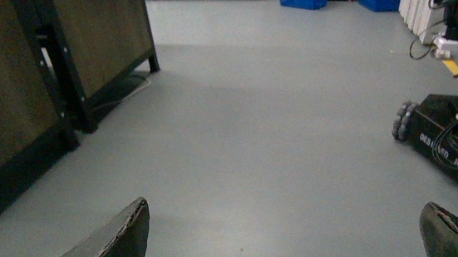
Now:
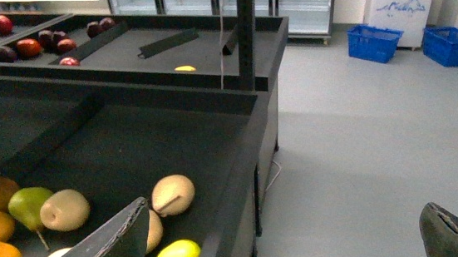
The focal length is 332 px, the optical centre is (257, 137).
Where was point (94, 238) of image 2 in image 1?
on the gripper
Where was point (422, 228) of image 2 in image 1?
on the gripper
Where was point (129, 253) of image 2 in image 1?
on the gripper
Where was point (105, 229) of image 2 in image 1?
on the gripper
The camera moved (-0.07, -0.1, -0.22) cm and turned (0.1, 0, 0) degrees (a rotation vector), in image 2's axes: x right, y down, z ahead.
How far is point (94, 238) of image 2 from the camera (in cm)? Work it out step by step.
Match in image 1: it moves with the camera, so can't triangulate
Estimated depth ~ 7.9 cm
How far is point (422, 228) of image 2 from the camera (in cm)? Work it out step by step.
Match in image 1: it moves with the camera, so can't triangulate
Estimated depth ~ 10.1 cm
